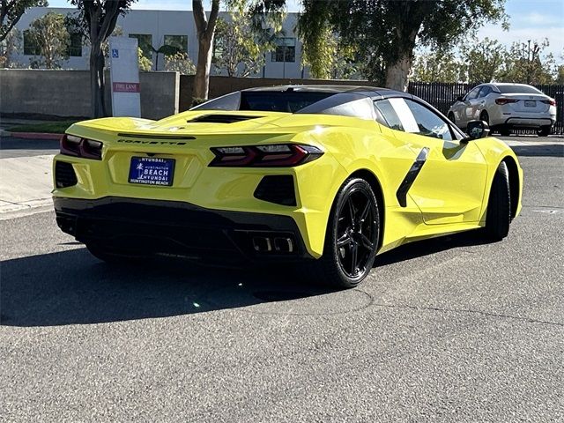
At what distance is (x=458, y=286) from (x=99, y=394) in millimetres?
2963

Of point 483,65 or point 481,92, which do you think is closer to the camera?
point 481,92

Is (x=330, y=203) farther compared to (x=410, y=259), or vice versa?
(x=410, y=259)

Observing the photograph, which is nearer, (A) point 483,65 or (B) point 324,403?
(B) point 324,403

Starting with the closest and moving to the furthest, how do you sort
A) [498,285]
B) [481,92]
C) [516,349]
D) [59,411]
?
[59,411]
[516,349]
[498,285]
[481,92]

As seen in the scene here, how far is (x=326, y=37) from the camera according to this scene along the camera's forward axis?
25047 mm

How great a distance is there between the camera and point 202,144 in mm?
4723

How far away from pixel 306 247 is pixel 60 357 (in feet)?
5.27

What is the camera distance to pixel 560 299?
17.1 ft

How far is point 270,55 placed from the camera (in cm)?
6172

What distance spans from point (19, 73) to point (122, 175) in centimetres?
2271

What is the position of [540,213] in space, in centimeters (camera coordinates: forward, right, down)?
(888, 302, 3)

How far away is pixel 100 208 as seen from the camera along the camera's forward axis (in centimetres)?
495

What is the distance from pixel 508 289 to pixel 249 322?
2.04 metres

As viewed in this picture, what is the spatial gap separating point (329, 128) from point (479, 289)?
1616 millimetres

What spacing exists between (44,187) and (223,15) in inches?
1852

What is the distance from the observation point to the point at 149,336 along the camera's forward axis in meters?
4.20

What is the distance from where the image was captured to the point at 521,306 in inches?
197

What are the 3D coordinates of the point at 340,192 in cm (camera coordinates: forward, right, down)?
(495, 38, -12)

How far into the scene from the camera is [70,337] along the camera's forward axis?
4180mm

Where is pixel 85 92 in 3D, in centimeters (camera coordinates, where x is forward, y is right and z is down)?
(2511, -647, -394)

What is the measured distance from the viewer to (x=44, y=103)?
2559 centimetres

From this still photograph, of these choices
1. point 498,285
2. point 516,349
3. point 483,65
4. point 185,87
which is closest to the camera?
point 516,349
